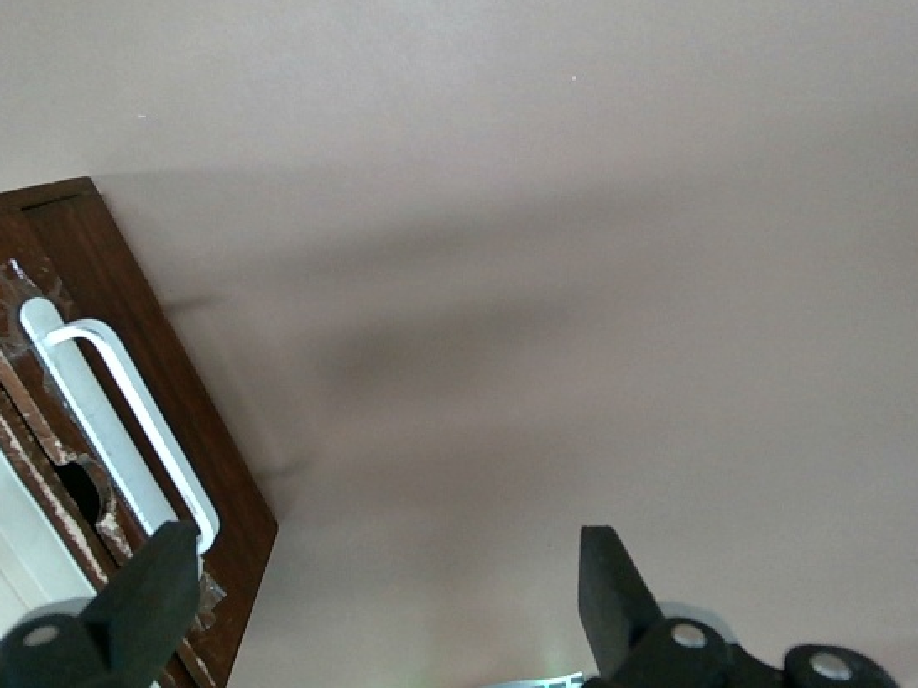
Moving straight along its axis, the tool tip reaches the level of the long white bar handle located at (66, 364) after 22 cm.
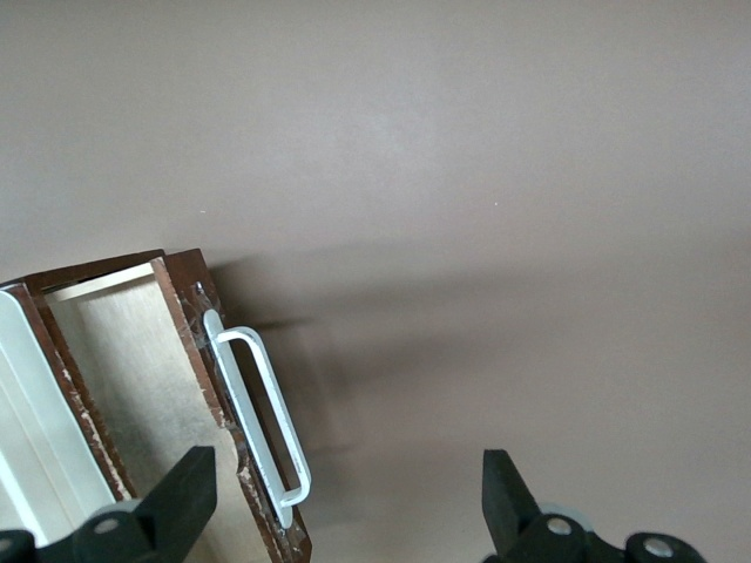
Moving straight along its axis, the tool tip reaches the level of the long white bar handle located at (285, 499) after 22 cm.
